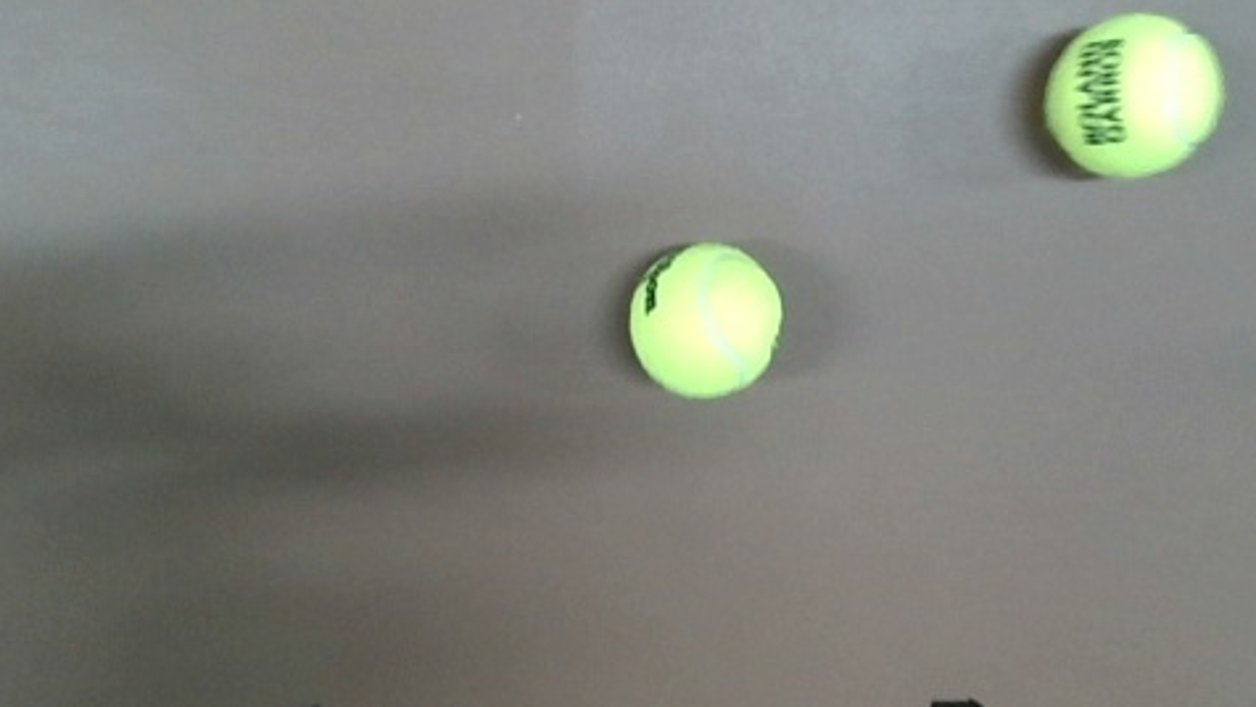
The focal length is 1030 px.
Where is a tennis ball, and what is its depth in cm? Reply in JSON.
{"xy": [1133, 96], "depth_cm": 41.3}
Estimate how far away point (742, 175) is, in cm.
47.6
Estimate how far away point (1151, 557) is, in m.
0.523
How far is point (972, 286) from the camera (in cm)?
49.0
